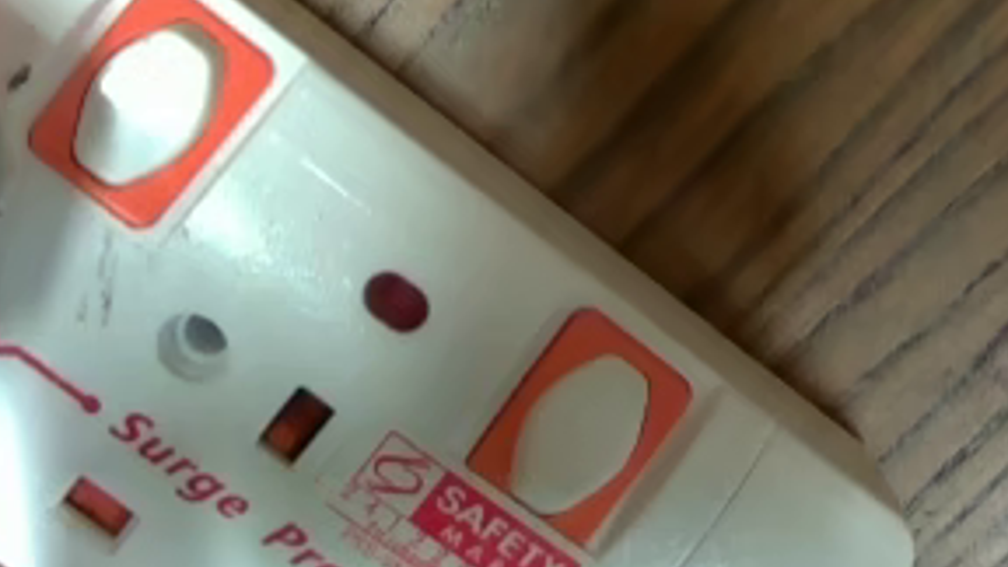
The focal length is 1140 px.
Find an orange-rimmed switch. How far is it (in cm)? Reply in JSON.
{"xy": [582, 428], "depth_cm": 11.8}
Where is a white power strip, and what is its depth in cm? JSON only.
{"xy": [341, 432], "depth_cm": 11.7}
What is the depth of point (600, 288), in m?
0.12
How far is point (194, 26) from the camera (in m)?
0.11
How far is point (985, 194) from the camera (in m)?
0.13
